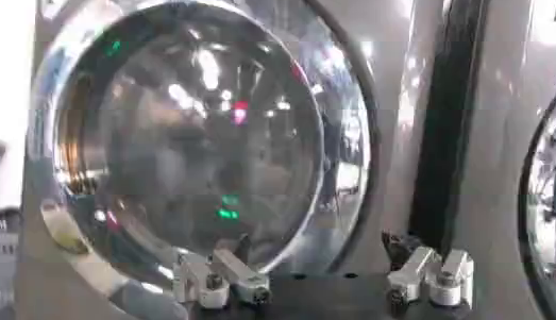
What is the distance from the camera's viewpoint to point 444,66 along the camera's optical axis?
57.8 centimetres

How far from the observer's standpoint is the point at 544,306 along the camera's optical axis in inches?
18.85

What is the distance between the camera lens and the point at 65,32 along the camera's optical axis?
58.4 centimetres

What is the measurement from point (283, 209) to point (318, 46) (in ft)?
0.861

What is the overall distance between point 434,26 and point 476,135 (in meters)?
0.180

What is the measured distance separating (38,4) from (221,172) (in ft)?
1.377

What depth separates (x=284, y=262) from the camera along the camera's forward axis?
1.791 feet

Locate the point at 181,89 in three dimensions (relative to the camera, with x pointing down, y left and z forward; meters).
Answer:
(-0.119, 0.163, 0.609)

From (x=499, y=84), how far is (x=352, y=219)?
0.296 metres

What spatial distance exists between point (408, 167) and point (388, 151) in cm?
5.0

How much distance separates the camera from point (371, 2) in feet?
1.666

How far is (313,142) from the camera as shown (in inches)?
21.34

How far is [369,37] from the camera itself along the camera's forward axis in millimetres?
512

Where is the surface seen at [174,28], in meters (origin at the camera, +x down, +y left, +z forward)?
(-0.210, 0.164, 0.573)

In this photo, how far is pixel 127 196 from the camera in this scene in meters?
0.639

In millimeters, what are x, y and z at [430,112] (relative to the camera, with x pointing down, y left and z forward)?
(-84, -268, 602)

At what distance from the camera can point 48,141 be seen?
59.3cm

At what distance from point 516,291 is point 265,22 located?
21.28 inches
